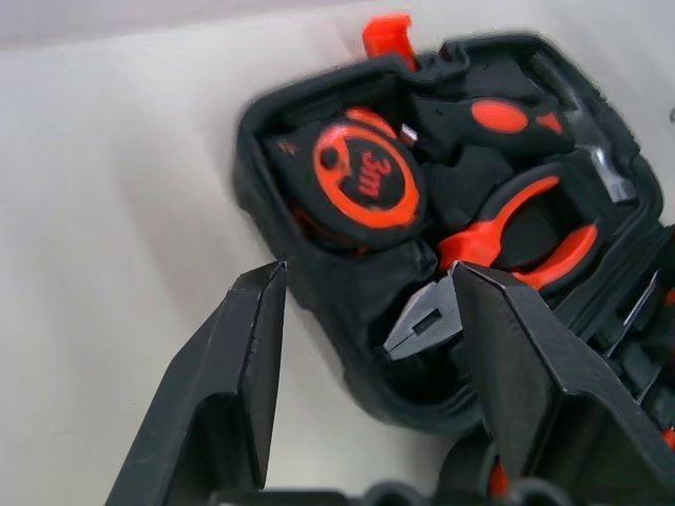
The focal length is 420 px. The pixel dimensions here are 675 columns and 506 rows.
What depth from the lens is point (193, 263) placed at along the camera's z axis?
0.16m

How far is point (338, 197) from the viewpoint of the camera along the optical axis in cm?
15.9

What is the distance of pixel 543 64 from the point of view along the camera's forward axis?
0.25 m

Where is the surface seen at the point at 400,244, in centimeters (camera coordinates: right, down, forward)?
(2.5, -0.4, 16.6)

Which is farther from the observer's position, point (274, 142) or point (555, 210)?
point (555, 210)

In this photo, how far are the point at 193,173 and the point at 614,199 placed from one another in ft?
0.72

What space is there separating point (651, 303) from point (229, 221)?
216 mm

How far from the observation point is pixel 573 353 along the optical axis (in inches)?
2.54

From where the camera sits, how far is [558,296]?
0.20m

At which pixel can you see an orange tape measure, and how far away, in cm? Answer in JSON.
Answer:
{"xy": [364, 179], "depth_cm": 16.7}

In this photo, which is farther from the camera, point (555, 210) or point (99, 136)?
point (555, 210)

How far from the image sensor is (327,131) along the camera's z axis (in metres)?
0.17

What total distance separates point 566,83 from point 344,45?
0.452 feet

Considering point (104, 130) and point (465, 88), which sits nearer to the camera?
point (104, 130)

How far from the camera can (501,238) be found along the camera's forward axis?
191mm

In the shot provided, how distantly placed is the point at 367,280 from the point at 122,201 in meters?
0.10

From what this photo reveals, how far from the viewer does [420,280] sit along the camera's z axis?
0.17 meters

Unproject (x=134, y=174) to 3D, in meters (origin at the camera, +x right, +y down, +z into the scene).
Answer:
(-0.082, -0.033, 0.167)
